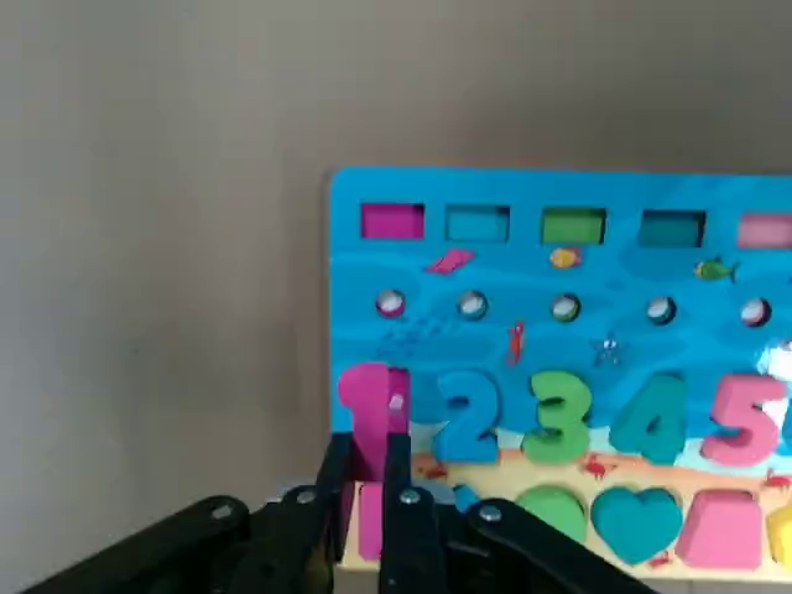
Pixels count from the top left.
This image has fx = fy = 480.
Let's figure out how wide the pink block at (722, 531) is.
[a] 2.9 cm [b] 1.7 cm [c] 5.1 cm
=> a
